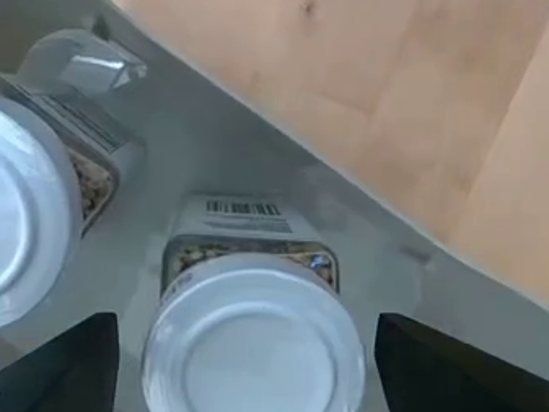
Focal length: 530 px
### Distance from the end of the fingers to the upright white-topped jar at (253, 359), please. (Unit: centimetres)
~1.4 cm

